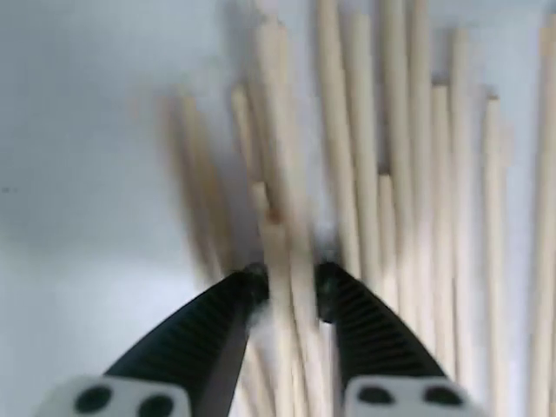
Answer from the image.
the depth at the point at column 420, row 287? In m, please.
About 0.14 meters.
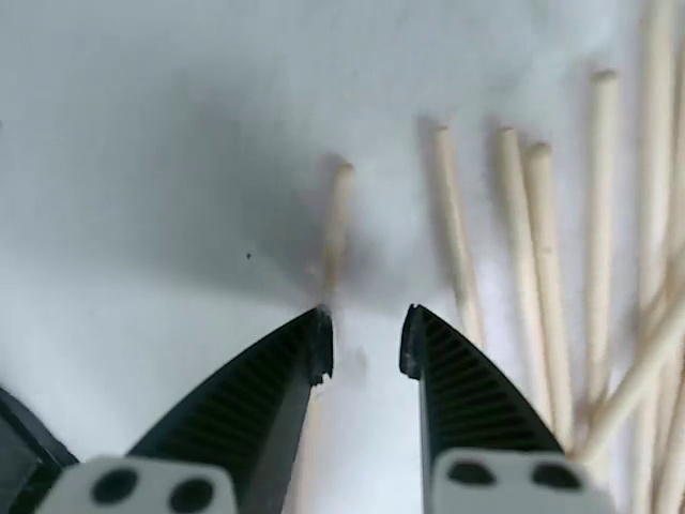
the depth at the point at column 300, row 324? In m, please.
About 0.13 meters.
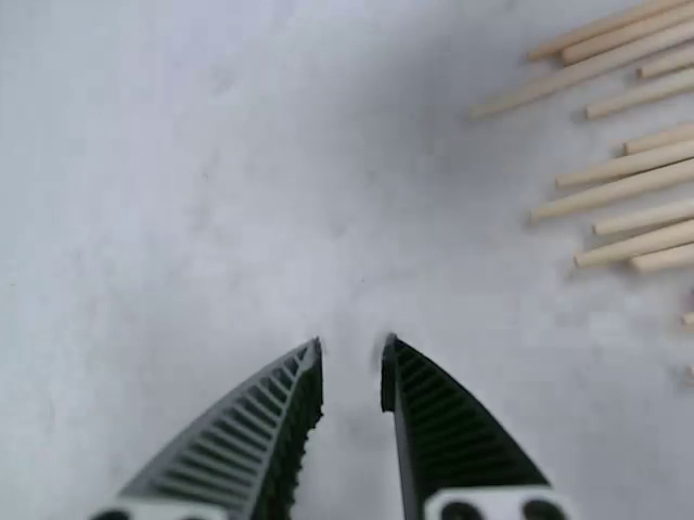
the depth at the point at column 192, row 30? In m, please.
About 0.23 meters.
